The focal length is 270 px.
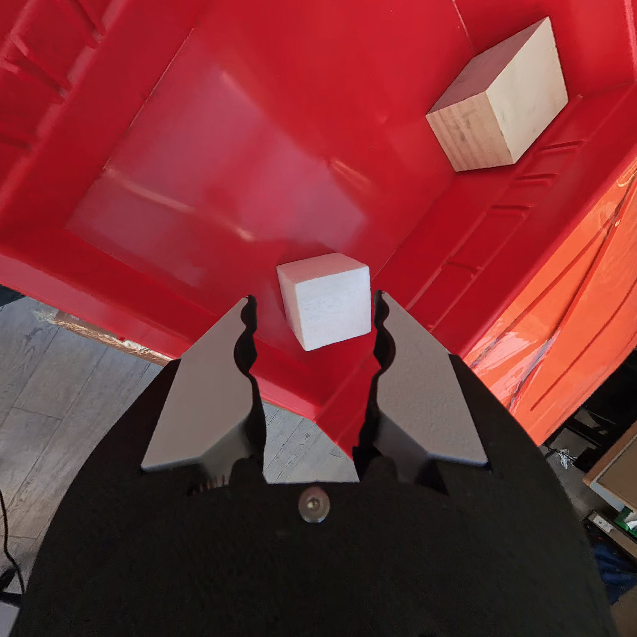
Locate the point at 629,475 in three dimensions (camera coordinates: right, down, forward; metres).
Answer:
(1.464, 0.742, 1.260)

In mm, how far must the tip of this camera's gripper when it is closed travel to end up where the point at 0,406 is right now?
1526

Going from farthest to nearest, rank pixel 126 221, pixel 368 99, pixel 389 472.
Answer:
pixel 368 99 → pixel 126 221 → pixel 389 472

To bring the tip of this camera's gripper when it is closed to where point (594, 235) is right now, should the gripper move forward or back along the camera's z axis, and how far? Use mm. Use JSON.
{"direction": "forward", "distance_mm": 63}

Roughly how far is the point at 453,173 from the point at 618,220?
0.456 ft

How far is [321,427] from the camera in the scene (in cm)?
19.3

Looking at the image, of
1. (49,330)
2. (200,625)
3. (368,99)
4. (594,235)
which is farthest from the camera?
(49,330)

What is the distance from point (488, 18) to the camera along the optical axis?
17.0cm

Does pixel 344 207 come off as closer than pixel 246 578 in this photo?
No

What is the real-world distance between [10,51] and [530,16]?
249mm

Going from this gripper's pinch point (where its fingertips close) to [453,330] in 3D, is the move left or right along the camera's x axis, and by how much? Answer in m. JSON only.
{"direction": "right", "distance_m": 0.082}

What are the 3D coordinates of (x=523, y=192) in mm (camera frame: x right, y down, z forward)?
(130, -80, 170)

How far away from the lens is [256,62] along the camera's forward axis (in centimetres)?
15.0

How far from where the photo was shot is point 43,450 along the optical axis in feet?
3.698

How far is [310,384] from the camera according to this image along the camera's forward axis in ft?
0.702

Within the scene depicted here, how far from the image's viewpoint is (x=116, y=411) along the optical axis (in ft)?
3.852

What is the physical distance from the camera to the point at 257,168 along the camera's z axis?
169 millimetres

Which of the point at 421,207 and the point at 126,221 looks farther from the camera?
the point at 421,207

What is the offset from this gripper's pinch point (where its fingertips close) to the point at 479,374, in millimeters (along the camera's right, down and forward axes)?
(139, 61, 74)

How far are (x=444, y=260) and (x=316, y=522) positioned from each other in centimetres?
18.2

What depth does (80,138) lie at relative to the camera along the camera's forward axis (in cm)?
11.7

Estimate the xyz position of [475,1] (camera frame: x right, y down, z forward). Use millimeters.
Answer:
(98, -198, 167)

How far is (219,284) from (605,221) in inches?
12.04

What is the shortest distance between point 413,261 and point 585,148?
0.111m

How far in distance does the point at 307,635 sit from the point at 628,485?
2.029 m

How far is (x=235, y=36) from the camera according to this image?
0.469 feet

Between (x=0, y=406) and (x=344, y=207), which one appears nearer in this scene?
(x=344, y=207)
